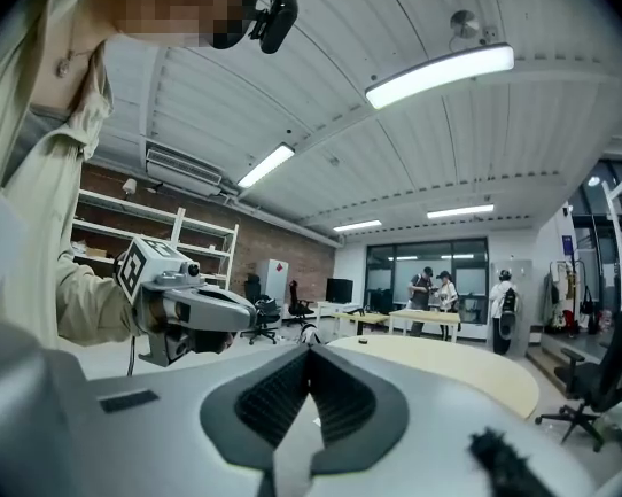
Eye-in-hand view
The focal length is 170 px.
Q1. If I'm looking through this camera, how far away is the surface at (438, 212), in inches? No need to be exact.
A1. The surface at (438, 212) sits about 107in away.

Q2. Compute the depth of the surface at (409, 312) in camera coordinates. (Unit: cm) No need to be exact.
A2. 265cm, roughly.

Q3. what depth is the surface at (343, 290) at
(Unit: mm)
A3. I'd say 3413mm.

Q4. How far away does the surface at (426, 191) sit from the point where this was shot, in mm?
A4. It's roughly 2716mm from the lens.

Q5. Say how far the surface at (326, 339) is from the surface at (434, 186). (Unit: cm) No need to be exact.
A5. 358cm or so.

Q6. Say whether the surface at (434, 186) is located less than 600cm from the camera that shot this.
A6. yep

